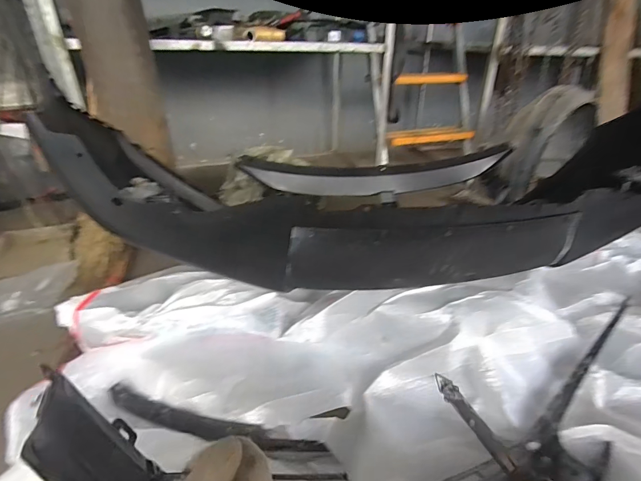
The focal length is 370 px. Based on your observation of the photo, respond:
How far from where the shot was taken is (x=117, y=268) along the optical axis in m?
1.48

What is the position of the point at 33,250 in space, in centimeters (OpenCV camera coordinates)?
(-119.1, 4.2, 161.8)

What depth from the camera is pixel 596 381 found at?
978 mm

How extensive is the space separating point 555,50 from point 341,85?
132.6cm

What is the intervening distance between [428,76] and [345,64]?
0.57 meters

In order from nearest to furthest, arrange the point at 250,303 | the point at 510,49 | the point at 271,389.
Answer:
the point at 271,389 < the point at 250,303 < the point at 510,49

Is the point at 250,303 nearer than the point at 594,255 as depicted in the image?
Yes

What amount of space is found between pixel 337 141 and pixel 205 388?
212.7cm

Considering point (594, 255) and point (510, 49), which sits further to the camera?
point (510, 49)

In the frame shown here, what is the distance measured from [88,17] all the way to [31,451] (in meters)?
1.40

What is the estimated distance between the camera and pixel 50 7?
143.6 cm

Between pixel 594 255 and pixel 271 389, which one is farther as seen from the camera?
pixel 594 255

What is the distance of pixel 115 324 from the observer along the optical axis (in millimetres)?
1048

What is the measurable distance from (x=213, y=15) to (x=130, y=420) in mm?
1905

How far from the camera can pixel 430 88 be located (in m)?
2.52

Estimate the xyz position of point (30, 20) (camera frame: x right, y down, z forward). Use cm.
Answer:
(-119.3, -90.9, 160.1)

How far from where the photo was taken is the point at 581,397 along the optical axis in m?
1.00

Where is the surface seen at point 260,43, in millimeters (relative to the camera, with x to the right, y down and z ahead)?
(-264, -881, 1668)

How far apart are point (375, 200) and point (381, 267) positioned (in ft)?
1.37

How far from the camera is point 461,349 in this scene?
94.0 cm

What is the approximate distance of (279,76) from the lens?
2.53 metres

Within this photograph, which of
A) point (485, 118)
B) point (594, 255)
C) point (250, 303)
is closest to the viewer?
point (250, 303)

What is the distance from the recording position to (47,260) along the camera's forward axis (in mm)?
1585
